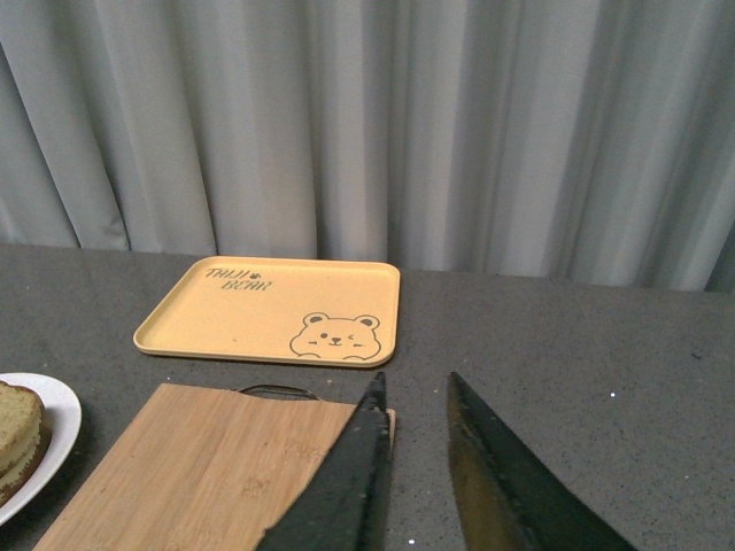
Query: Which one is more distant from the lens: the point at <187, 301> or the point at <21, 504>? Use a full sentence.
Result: Comparing the point at <21, 504> and the point at <187, 301>, the more distant object is the point at <187, 301>.
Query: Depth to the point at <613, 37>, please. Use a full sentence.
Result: The distance between the camera and the point at <613, 37> comes out to 54.6 centimeters.
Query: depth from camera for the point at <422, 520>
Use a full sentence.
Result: The point at <422, 520> is at a depth of 35.3 centimeters.
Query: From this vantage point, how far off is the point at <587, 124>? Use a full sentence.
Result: The distance between the camera and the point at <587, 124> comes out to 59.5 centimeters.
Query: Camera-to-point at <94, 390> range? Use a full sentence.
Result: The picture puts the point at <94, 390> at a depth of 48.2 centimeters.
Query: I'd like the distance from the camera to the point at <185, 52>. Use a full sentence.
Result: The picture puts the point at <185, 52> at a depth of 60.0 centimeters.
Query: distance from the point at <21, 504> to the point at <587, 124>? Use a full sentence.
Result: Taking depth into account, the point at <21, 504> and the point at <587, 124> are 70.8 centimeters apart.
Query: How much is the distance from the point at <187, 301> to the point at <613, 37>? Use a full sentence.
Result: The vector from the point at <187, 301> to the point at <613, 37> has a length of 63.9 centimeters.
